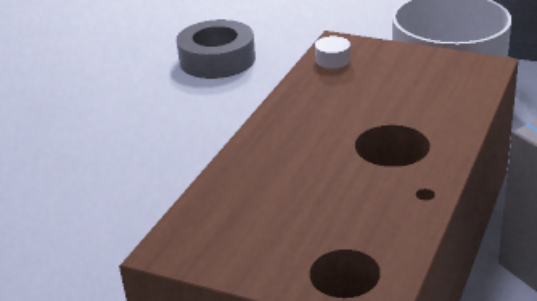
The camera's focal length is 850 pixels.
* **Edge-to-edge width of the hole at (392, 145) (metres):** 0.034
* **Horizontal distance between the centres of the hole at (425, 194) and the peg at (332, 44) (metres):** 0.126
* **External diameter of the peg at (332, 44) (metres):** 0.018
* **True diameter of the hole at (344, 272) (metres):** 0.026
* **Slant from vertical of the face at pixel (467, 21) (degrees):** 1
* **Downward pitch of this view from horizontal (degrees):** 34
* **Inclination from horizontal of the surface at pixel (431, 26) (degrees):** 89
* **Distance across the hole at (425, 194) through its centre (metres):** 0.008
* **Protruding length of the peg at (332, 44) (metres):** 0.009
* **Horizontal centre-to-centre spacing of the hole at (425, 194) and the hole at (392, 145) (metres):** 0.039
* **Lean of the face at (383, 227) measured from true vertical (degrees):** 90
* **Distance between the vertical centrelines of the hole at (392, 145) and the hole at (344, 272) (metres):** 0.087
